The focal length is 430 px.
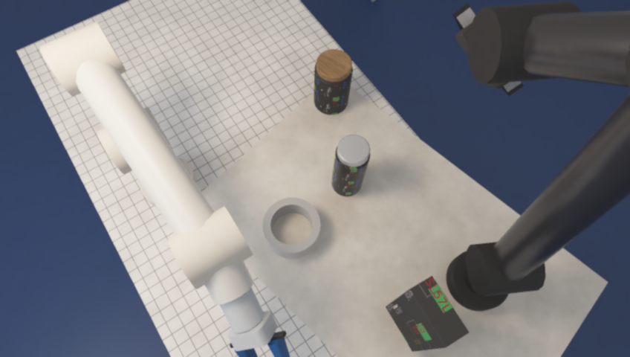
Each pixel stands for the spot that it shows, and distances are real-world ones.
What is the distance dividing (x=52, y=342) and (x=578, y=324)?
55.25 inches

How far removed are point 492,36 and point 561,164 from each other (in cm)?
135.1

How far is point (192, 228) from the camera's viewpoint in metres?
0.55

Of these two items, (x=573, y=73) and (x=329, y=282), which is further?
(x=329, y=282)

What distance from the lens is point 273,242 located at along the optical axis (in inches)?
30.08

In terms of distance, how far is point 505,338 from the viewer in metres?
0.75

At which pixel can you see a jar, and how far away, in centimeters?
(350, 165), 72.0 centimeters

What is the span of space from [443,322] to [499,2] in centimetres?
175.3

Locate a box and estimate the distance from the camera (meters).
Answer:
[426, 317], 0.576 meters

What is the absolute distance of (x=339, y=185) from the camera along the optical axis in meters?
0.81

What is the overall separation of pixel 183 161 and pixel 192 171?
2.7 cm

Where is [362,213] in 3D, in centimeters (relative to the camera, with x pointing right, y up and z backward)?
(9.2, -6.9, -83.8)

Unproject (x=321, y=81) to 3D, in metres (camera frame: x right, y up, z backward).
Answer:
(0.012, 0.185, -0.824)

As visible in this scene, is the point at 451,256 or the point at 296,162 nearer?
the point at 451,256

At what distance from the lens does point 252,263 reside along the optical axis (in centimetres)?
79.6

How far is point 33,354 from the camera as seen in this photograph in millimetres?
1301

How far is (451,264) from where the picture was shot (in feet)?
2.56

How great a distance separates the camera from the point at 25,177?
152.8 centimetres
